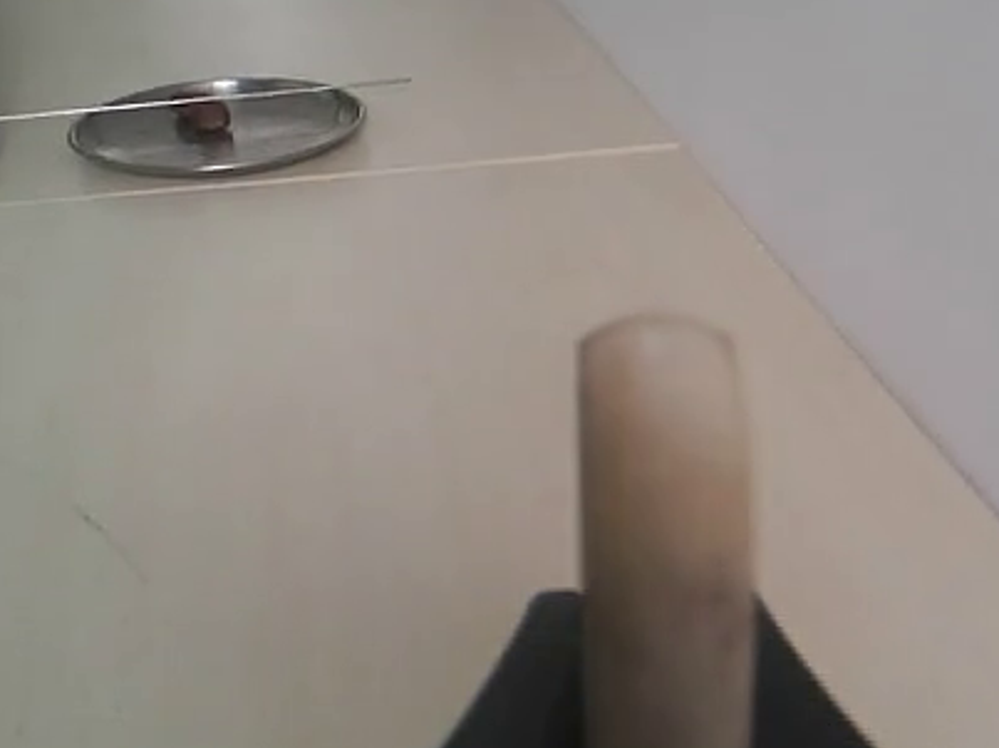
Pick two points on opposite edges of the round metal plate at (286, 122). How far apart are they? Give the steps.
Actual size ≈ 19.8 cm
Opposite edges: (70, 139), (364, 115)
Size in the image = √((364 - 70)² + (139 - 115)²) = 295 px
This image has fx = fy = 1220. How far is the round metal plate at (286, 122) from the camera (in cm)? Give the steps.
Depth = focal length × actual size / size in the image = 1220 × 19.8 / 295 = 81.9 cm
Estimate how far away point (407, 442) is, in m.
0.544
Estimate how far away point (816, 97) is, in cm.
62.1
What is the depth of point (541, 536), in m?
0.485
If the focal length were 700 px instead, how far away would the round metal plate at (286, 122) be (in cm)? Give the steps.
Depth = focal length × actual size / size in the image = 700 × 19.8 / 295 = 47.0 cm
